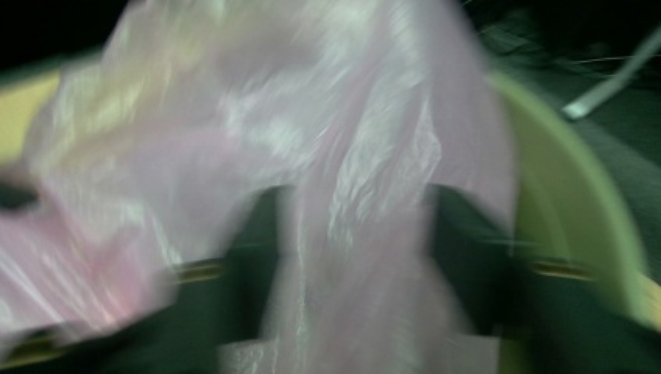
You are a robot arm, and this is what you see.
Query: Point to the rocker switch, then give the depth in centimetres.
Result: I don't see a rocker switch.
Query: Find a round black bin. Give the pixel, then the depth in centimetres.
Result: There isn't a round black bin in this view.
